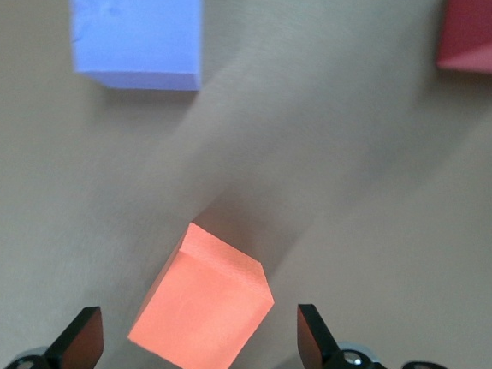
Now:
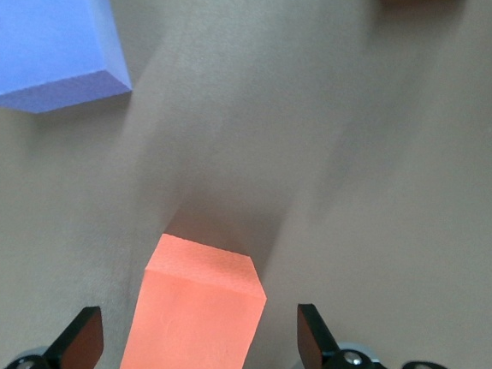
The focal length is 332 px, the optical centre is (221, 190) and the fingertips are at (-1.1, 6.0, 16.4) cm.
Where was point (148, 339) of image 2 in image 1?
[163, 311]
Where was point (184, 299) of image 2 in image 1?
[204, 284]
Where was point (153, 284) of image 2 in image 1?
[181, 265]
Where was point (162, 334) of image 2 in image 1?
[176, 309]
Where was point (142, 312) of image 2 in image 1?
[165, 285]
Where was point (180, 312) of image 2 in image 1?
[197, 294]
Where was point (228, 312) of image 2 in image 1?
[239, 305]
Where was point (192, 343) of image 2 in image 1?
[200, 324]
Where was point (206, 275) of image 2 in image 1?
[226, 269]
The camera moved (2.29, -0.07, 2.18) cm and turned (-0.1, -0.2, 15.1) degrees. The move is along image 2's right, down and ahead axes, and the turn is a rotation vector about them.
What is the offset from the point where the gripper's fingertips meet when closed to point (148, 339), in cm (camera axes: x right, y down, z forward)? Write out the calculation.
Match in image 1: (163, 311)
Lens distortion: small
Corrected for the turn = (163, 311) rotated by (0.1, 0.2, -15.1) degrees = (198, 321)
Parallax in x = 198 − 148 = 50 px
Pixels from centre = 198 − 221 = -23 px
Depth = (focal length × move right − pixels from centre × move ahead) / parallax = (332 × 2.29 − (-23) × 2.18) / 50 = (760.28 − (-50.14)) / 50 = 810.42 / 50 = 16.2 cm
Right of the camera = (x − centre x) × depth / focal length = (148 − 221) × 16.2 / 332 = -3.6 cm
Down from the camera = (y − centre y) × depth / focal length = (339 − 190) × 16.2 / 332 = 7.3 cm
From the fingertips = (right, down, depth) − fingertips = (-3.6, 7.3, 16.2) − (-1.1, 6.0, 16.4) = (-2.5, 1.3, -0.2) cm
Between the fingers? maybe
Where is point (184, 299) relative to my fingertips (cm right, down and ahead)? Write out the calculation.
Match in image 1: (204, 284)
Lens distortion: small
Corrected for the turn = (204, 284) rotated by (0.1, 0.2, -15.1) degrees = (230, 284)
Parallax in x = 230 − 184 = 46 px
Pixels from centre = 230 − 221 = 9 px
Depth = (focal length × move right − pixels from centre × move ahead) / parallax = (332 × 2.29 − 9 × 2.18) / 46 = (760.28 − 19.62) / 46 = 740.66 / 46 = 16.1 cm
Right of the camera = (x − centre x) × depth / focal length = (184 − 221) × 16.1 / 332 = -1.8 cm
Down from the camera = (y − centre y) × depth / focal length = (299 − 190) × 16.1 / 332 = 5.3 cm
From the fingertips = (right, down, depth) − fingertips = (-1.8, 5.3, 16.1) − (-1.1, 6.0, 16.4) = (-0.7, -0.7, -0.3) cm
Between the fingers? yes
